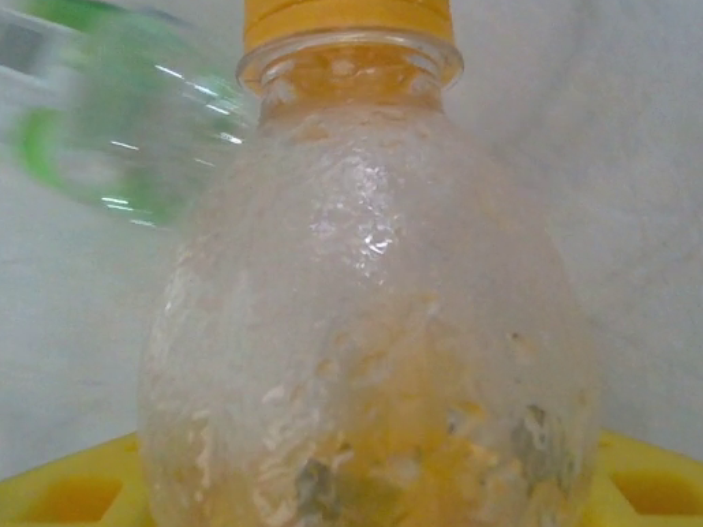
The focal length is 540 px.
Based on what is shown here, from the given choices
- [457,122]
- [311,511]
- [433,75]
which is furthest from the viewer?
[457,122]

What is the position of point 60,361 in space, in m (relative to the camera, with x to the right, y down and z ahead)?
(-0.104, 0.035, 0.193)

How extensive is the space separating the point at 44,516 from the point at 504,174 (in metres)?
0.13

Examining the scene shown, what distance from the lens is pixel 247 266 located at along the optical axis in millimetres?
61

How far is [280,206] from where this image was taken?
0.06 m

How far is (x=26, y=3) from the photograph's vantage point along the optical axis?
0.476ft

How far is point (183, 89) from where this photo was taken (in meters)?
0.15

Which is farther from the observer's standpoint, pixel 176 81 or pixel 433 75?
pixel 176 81

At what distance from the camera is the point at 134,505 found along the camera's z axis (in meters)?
0.07

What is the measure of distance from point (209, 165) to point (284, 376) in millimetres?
134

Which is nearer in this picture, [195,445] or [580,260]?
[195,445]

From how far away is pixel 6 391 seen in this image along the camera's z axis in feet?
0.66

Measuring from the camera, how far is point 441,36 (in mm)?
72

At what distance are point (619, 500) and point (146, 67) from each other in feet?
0.45

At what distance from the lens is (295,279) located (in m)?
0.06

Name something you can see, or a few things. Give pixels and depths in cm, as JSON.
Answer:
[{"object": "bottle", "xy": [365, 324], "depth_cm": 5.5}]

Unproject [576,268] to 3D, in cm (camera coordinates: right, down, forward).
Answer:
(6.0, 0.1, 14.1)

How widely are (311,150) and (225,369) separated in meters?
0.03
